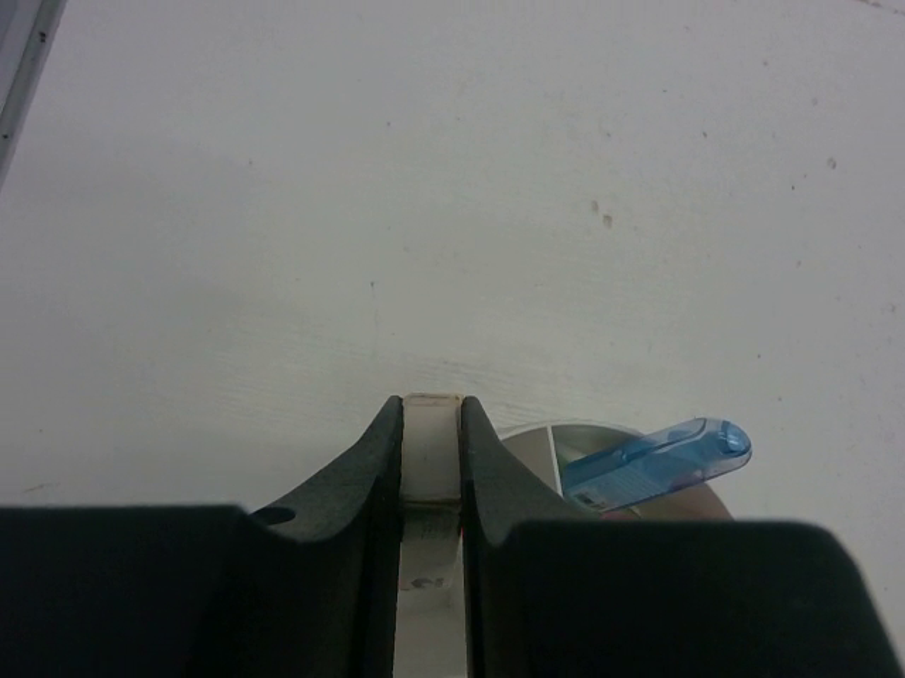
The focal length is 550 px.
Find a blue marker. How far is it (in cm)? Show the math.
Location: (683, 455)
Endpoints: (646, 435), (665, 493)
Size in pixels = √((665 - 646)² + (493 - 435)²) = 61 px
Real size ≈ 2.0 cm
Distance = focal length × real size / size in pixels = 550 × 2.0 / 61 = 18.0 cm
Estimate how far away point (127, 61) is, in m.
0.280
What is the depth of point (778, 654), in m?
0.033
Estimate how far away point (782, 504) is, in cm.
31.2
